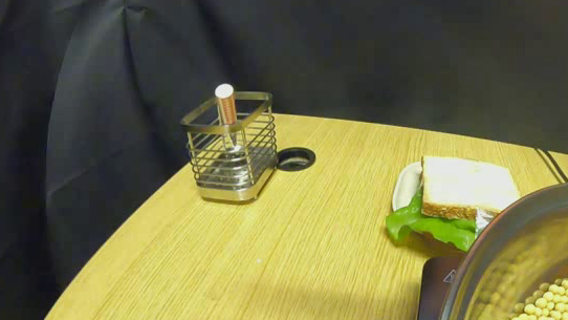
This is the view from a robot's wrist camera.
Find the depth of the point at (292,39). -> about 558 mm
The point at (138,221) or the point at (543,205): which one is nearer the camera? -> the point at (543,205)
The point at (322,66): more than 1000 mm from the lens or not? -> no
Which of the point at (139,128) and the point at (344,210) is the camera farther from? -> the point at (139,128)
